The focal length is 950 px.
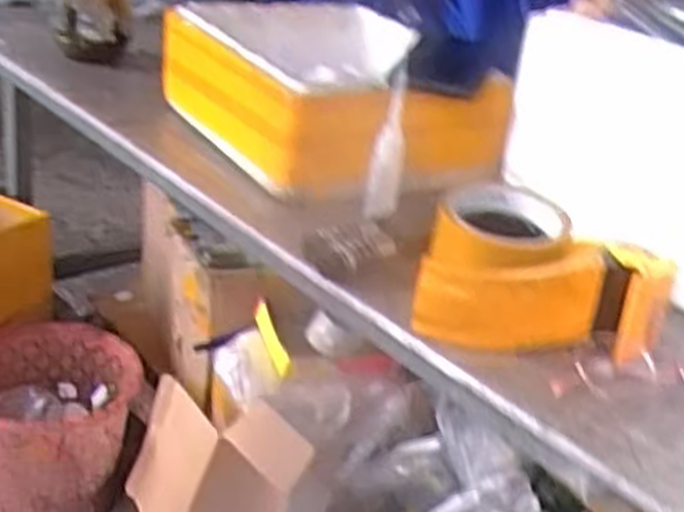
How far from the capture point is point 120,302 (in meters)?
1.870

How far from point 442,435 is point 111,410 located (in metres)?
0.479

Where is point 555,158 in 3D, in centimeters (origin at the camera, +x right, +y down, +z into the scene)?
(16.9, -7.7, 75.0)

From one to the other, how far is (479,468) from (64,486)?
0.601m

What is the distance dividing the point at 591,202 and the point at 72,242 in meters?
1.910

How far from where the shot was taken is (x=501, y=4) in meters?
1.133

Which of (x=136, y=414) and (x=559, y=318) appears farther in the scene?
(x=136, y=414)

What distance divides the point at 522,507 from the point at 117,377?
2.174 feet

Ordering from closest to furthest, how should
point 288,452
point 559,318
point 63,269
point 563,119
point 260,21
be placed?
1. point 559,318
2. point 563,119
3. point 260,21
4. point 288,452
5. point 63,269

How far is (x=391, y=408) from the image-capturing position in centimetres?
135.9

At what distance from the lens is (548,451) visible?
0.561 m

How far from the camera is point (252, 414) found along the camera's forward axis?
1.259 meters

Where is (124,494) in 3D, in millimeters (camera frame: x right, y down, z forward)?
(-326, 357, 1412)

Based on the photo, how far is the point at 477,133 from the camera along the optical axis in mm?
841

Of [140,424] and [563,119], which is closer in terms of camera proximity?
[563,119]

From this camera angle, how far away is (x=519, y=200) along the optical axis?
2.259ft

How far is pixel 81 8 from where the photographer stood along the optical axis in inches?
39.76

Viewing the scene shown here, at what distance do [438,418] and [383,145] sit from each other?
691mm

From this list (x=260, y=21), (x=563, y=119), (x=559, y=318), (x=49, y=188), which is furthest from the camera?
(x=49, y=188)

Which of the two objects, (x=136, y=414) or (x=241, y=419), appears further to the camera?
(x=136, y=414)

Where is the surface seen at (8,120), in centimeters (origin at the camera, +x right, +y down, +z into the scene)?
(-92.3, -37.6, 261.3)

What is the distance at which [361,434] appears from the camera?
1334 mm

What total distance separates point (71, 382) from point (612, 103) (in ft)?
3.594
